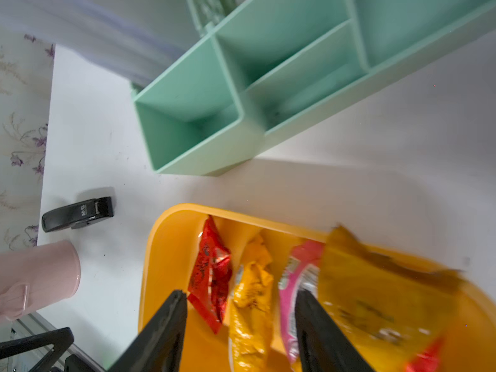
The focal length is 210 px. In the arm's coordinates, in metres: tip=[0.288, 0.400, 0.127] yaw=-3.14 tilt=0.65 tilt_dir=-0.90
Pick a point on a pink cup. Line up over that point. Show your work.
Pink cup: at (19, 281)
Spot straight below the gripper: (288, 243)
Gap right in the image ≈ -0.341 m
Gap up in the image ≈ -0.070 m
Image right, in the arm's axes = (cos(yaw), sin(yaw)) = (cos(-3.14), sin(-3.14)) = (-1.000, -0.002)
Image up, in the arm's axes = (-sin(yaw), cos(yaw)) = (0.002, -1.000)
Move = gap right × image right + gap up × image up = -0.341 × (-1.000, -0.002) + (-0.070) × (0.002, -1.000) = (0.341, 0.071) m
Goal = tip + move = (0.288, 0.400) + (0.341, 0.071) = (0.629, 0.471) m
Distance to move = √(0.341² + 0.071²) = 0.348 m
Lined up before the move (within 0.02 m)? 0.348 ≥ 0.02, so no
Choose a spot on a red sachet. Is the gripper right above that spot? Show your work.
Red sachet: at (212, 270)
Spot straight below the gripper: (288, 243)
Gap right in the image ≈ -0.060 m
Gap up in the image ≈ -0.021 m
Image right, in the arm's axes = (cos(yaw), sin(yaw)) = (cos(-3.14), sin(-3.14)) = (-1.000, -0.002)
Image up, in the arm's axes = (-sin(yaw), cos(yaw)) = (0.002, -1.000)
Move = gap right × image right + gap up × image up = -0.060 × (-1.000, -0.002) + (-0.021) × (0.002, -1.000) = (0.060, 0.021) m
Goal = tip + move = (0.288, 0.400) + (0.060, 0.021) = (0.348, 0.421) m
Distance to move = √(0.060² + 0.021²) = 0.064 m
Lined up (within 0.02 m)? 0.064 ≥ 0.02, so no
